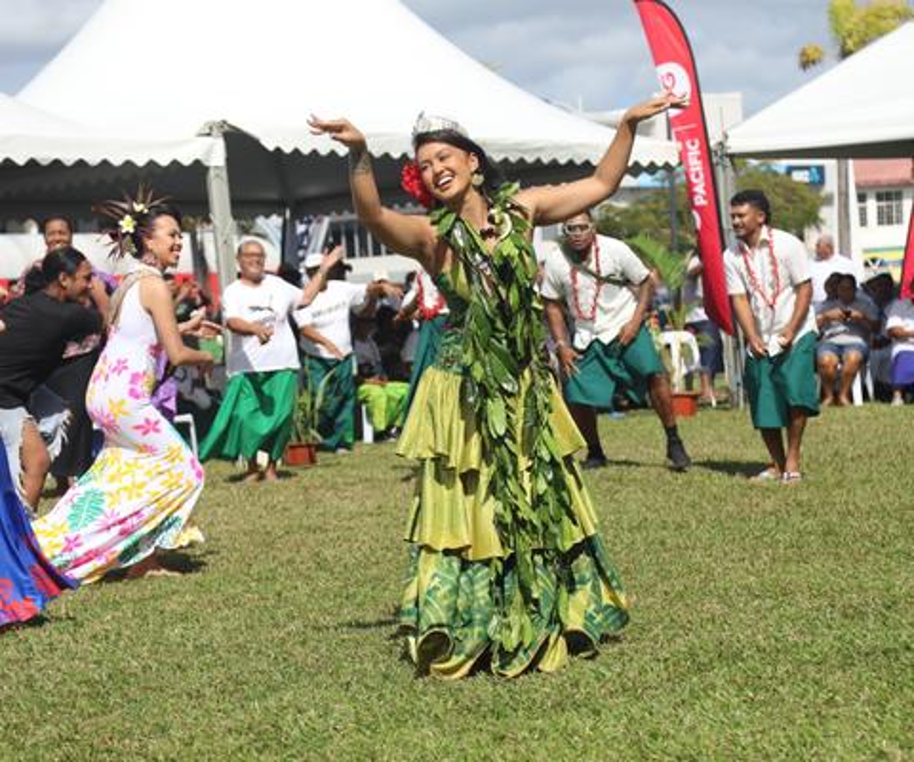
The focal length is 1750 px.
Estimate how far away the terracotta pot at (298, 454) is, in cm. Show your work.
Opposite edges: (284, 454), (316, 454)
True size ~ 26.7 cm
Size in pixels = 316 - 284 = 32 px
Depth = focal length * true size / size in pixels = 1750 * 26.7 / 32 = 1460.2 cm
